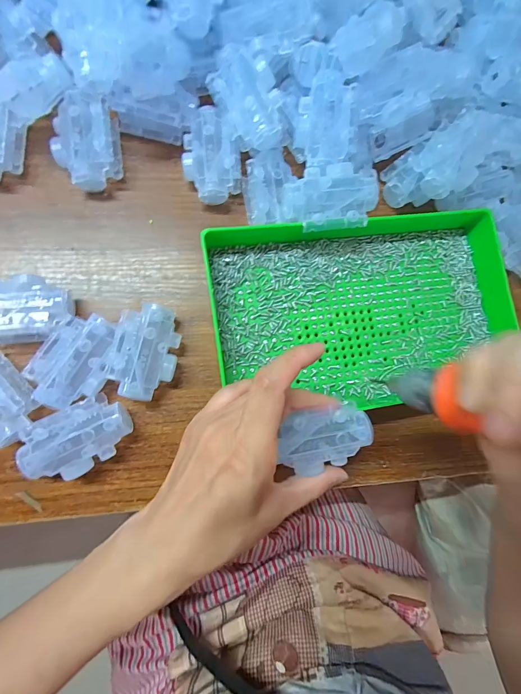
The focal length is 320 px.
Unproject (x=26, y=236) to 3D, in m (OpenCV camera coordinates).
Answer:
(-0.182, -0.086, 0.253)

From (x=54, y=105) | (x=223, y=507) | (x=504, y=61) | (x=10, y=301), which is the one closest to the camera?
(x=223, y=507)

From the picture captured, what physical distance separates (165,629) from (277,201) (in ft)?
1.289

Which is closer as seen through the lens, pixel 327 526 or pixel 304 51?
pixel 304 51

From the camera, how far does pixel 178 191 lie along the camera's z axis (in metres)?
0.273

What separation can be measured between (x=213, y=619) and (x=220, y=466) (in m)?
0.241

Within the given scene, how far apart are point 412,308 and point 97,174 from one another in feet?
0.908

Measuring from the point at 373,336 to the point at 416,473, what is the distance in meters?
0.124

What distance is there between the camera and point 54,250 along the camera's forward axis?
0.835 ft

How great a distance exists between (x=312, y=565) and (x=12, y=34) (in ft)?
1.683

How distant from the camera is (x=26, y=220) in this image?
0.831 feet

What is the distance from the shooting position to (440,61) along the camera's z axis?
259 millimetres

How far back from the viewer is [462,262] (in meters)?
0.293

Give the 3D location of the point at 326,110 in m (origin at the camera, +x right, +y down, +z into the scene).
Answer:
(0.050, -0.179, 0.246)

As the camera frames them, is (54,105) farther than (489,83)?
No

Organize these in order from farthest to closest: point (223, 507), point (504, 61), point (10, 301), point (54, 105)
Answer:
point (504, 61) → point (54, 105) → point (10, 301) → point (223, 507)

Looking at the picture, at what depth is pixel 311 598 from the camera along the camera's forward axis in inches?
11.81

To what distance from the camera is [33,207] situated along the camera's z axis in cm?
25.5

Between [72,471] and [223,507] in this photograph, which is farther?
[72,471]

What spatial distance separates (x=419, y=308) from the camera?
28.4 cm

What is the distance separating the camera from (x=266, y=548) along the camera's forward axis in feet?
1.106

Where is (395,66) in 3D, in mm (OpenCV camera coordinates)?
(107, -222, 256)

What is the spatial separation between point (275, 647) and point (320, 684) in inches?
1.73
